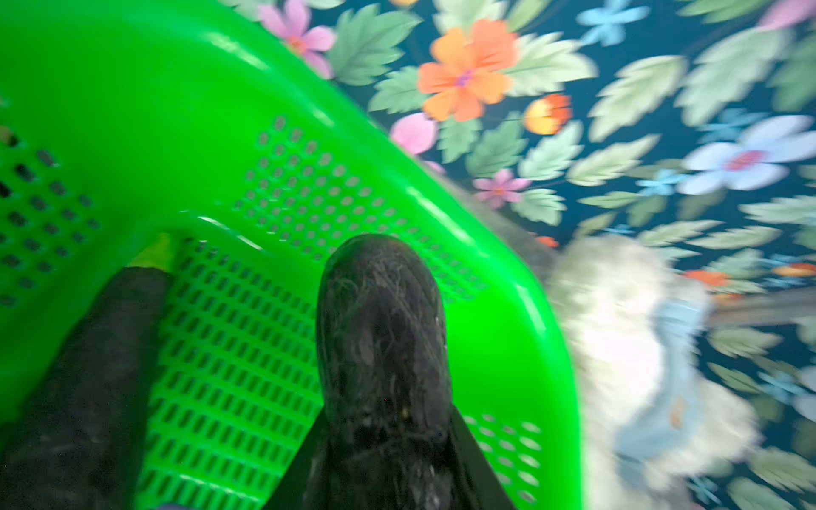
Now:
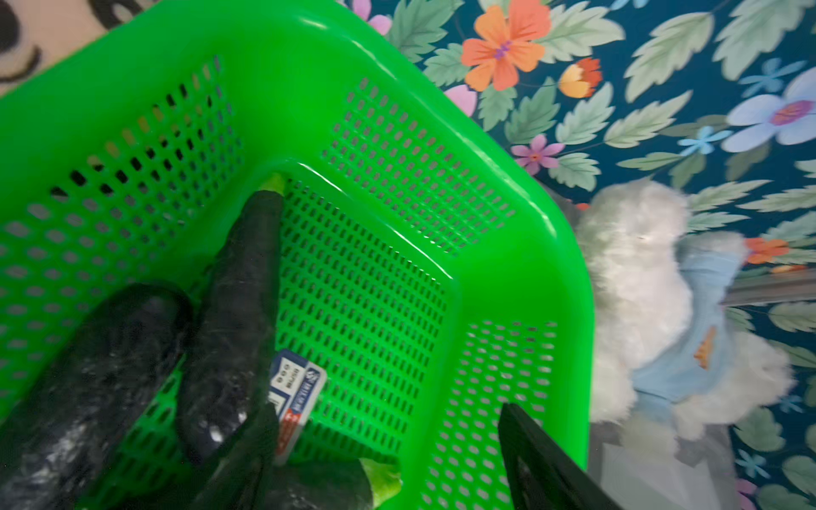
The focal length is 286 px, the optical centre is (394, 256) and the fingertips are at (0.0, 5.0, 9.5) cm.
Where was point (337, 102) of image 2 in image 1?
[246, 144]
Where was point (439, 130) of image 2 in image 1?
[388, 189]
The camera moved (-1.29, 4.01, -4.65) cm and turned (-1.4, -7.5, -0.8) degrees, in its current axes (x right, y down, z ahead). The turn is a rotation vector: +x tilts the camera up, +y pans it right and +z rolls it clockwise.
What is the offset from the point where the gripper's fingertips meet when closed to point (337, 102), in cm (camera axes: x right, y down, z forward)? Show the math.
Match in image 1: (246, 144)
Lens distortion: small
With the camera's turn undone = (246, 144) rotated by (1.4, 7.5, 0.8) degrees = (291, 141)
Parallax in x = 291 − 337 = -46 px
Pixels from centre = 291 − 394 = -103 px
Depth = (focal length × move right − pixels from centre × move ahead) ÷ parallax = (286 × (-1.29) − (-103) × (-4.65)) ÷ (-46) = (-368.94 − 478.95) ÷ (-46) = -847.89 ÷ (-46) = 18.4 cm
Right of the camera ≈ -3.7 cm
Down from the camera ≈ -9.3 cm
Offset = (right, down, depth) − fingertips = (-3.7, -9.3, 18.4) − (0.0, 5.0, 9.5) = (-3.7, -14.3, 8.9) cm
Between the fingers? no
